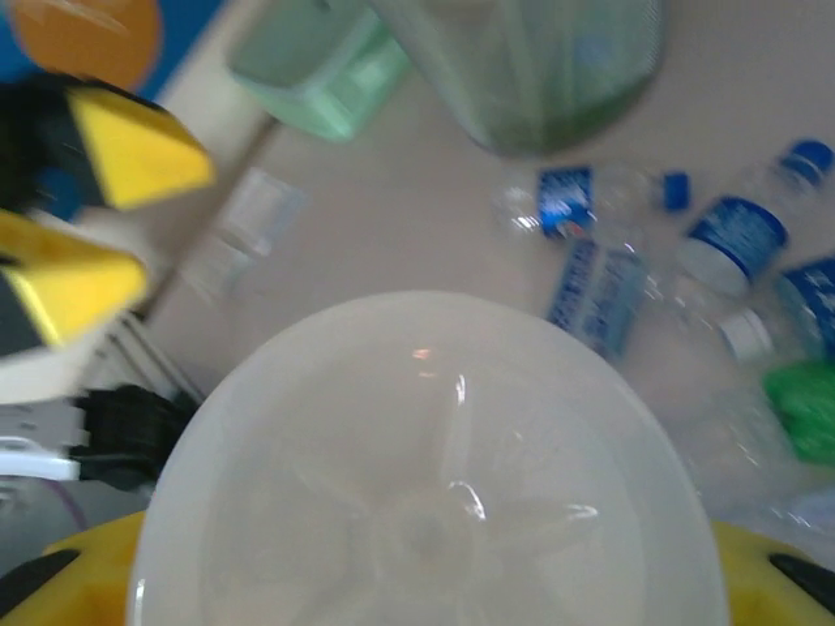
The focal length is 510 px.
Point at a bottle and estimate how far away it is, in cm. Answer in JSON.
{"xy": [740, 235], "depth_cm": 33.6}
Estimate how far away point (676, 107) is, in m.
0.453
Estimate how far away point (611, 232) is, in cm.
39.1
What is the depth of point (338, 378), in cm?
7.0
